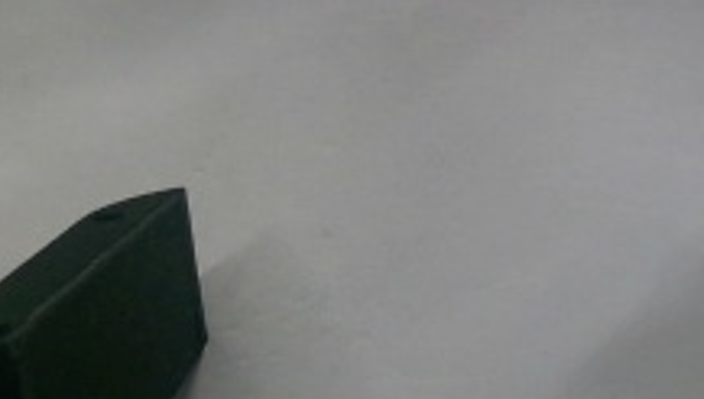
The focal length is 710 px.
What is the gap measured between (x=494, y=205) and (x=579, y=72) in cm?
3.1

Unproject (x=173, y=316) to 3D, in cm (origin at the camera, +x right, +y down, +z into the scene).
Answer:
(-2.1, 1.4, 8.9)

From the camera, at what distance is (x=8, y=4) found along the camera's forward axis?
0.138m

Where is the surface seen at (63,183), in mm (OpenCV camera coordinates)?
(-45, -2, 119)

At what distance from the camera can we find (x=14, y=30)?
135 millimetres

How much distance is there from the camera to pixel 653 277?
101 mm

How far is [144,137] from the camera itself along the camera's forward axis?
0.399ft

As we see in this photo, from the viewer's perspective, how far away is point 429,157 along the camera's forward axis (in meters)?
0.115

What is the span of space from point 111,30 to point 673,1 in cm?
10.2

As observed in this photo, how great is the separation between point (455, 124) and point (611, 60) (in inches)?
1.23

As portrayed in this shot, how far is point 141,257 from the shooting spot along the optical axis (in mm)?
83

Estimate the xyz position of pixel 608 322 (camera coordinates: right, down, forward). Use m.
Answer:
(0.038, 0.018, 0.098)

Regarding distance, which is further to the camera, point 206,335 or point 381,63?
point 381,63

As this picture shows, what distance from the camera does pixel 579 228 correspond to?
106 millimetres

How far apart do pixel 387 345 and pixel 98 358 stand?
0.132ft

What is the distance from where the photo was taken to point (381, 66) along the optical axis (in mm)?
124

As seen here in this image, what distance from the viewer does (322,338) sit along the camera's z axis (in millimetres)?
102

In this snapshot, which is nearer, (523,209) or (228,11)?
(523,209)

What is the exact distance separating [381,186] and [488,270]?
0.87 inches
